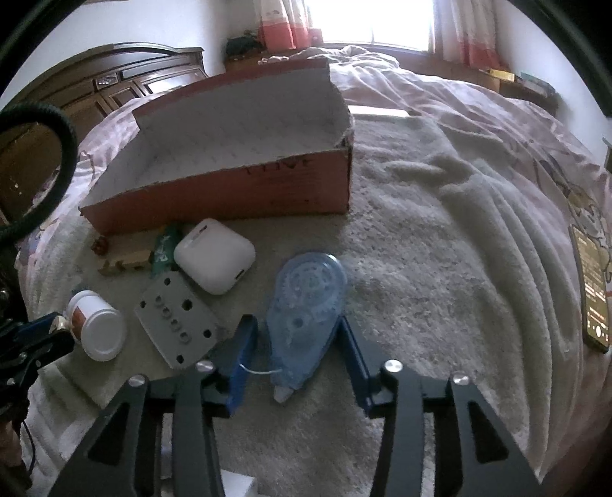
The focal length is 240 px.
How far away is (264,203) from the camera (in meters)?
0.16

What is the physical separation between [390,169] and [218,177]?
0.492 feet

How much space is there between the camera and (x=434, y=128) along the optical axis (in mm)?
219

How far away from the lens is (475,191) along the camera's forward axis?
0.461 ft

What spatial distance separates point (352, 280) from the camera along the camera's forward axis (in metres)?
0.14

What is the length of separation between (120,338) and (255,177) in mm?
149

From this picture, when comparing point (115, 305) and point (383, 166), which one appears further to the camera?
point (383, 166)

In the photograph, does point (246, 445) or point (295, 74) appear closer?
point (246, 445)

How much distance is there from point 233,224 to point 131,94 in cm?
134.4

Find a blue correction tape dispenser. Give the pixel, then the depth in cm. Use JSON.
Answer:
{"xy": [304, 310], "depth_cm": 11.3}

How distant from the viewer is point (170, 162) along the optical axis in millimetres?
267

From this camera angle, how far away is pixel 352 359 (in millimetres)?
90

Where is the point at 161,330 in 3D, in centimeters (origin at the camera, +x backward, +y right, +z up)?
(-12.1, -8.2, -4.2)

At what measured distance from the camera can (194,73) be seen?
1.23 m

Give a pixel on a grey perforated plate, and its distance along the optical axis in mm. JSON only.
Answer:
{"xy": [176, 325], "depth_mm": 123}

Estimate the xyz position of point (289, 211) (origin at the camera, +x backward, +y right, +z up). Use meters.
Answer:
(-0.167, -0.005, 0.036)

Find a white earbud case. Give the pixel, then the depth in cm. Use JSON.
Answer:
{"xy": [214, 255], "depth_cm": 13.9}

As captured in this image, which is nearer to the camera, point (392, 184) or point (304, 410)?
point (304, 410)

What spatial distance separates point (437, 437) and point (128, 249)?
25.8 cm

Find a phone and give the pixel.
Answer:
(593,291)

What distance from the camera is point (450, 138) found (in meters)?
0.23
